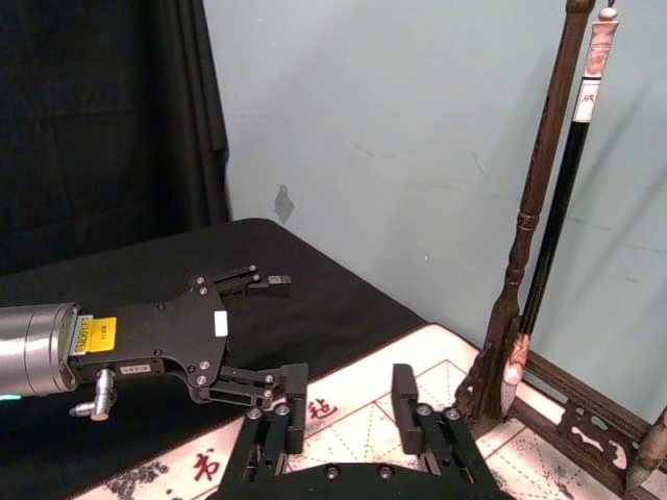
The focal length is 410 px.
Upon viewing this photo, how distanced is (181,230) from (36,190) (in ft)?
0.946

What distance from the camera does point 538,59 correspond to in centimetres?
32.4

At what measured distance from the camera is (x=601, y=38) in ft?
0.602

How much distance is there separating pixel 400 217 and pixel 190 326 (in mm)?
303

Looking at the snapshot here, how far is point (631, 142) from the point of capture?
28.8 centimetres

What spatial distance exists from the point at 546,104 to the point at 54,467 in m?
0.440

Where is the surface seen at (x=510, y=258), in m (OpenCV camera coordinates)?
(0.120, 0.006, 0.274)

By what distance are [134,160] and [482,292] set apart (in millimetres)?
779

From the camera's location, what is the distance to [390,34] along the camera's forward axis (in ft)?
1.439

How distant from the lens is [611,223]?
313mm

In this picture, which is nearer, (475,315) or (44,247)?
(475,315)

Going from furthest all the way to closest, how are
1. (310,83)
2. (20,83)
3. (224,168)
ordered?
(224,168) → (20,83) → (310,83)

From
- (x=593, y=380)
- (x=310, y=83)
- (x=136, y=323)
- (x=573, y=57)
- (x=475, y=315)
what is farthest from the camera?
(x=310, y=83)

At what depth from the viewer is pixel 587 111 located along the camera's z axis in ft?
0.646

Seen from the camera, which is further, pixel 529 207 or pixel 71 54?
pixel 71 54

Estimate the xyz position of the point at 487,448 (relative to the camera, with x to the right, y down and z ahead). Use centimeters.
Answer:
(13.0, 16.6, 34.0)

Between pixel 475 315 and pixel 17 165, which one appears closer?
pixel 475 315

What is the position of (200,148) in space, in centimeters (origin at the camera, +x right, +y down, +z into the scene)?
(-27.7, -21.6, 86.8)

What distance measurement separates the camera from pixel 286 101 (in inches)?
25.23

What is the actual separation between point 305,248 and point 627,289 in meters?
0.453

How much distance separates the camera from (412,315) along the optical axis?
506 mm

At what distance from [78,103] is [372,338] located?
736mm

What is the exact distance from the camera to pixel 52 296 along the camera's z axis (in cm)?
55.3
